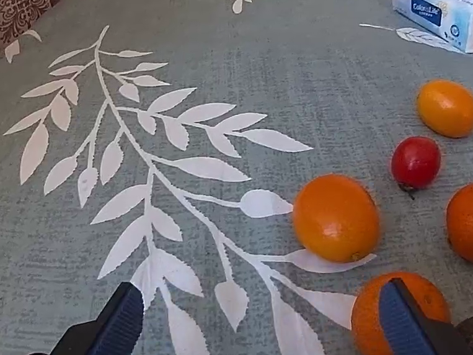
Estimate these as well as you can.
Question: How much jaw opening does the largest orange at (335, 216) require? No need to be exact.
Answer: 37 millimetres

Question: which is deeper the largest orange at (335, 216) or the tissue pack at (452, 12)
Answer: the tissue pack

Question: For this image, determine the depth of the red tomato at (414, 166). No need to be exact.
Answer: 188 millimetres

